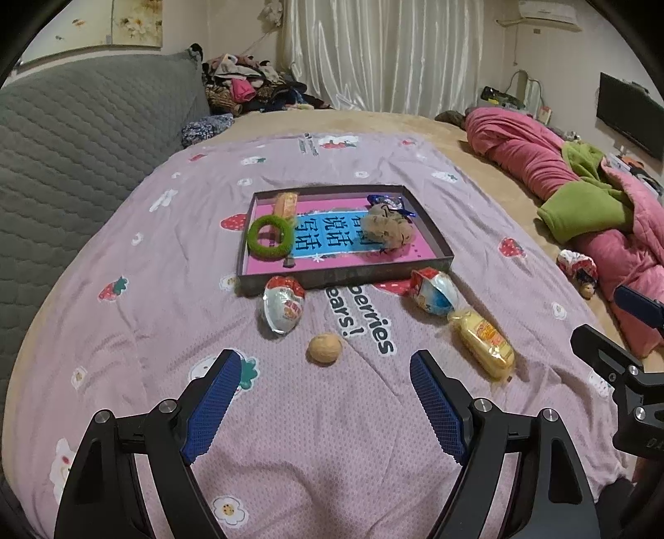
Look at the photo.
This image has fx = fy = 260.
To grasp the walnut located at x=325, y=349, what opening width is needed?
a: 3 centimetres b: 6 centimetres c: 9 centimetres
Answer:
a
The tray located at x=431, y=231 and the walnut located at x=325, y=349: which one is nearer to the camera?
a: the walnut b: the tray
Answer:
a
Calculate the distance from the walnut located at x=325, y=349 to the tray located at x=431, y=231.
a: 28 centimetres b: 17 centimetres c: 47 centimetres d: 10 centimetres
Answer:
a
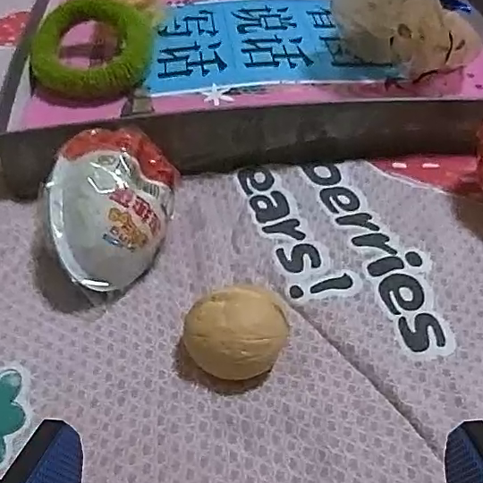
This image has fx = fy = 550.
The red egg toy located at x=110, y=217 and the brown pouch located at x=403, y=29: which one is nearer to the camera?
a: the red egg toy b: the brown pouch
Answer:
a
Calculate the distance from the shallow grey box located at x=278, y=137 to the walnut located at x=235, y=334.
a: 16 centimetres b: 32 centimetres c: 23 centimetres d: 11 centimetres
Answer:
d
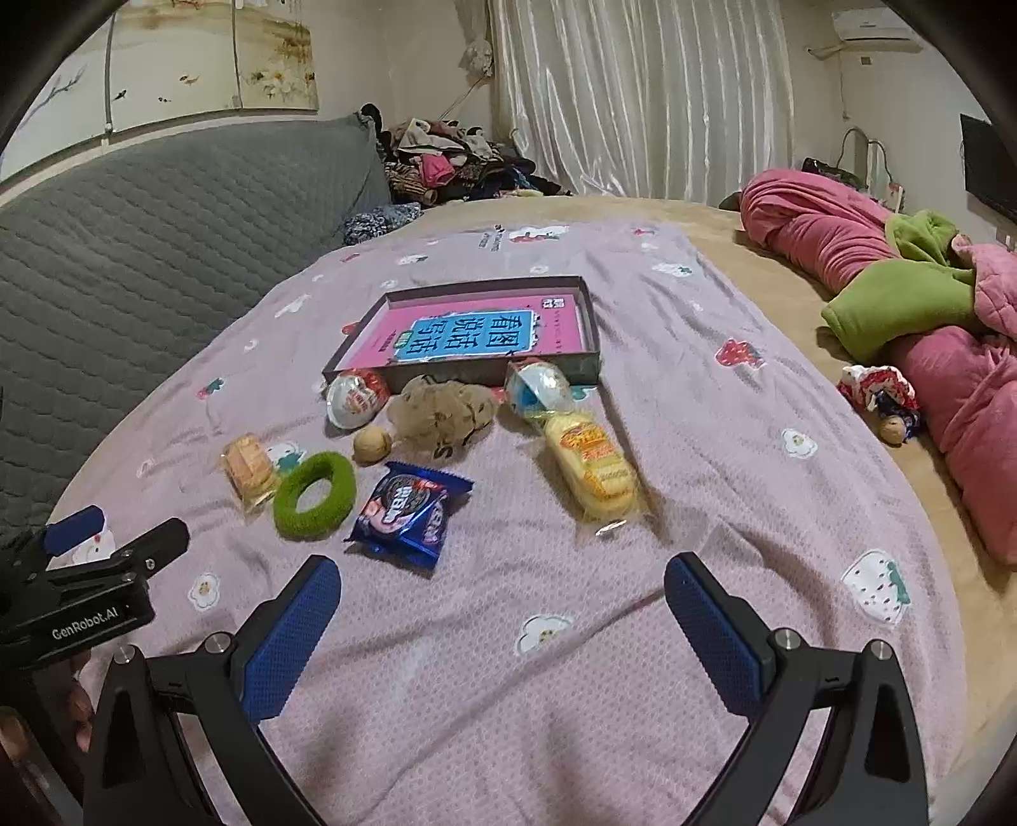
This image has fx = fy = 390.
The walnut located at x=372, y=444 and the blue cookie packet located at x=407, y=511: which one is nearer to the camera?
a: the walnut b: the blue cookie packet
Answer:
b
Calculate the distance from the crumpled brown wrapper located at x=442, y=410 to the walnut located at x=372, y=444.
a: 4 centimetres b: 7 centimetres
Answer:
b
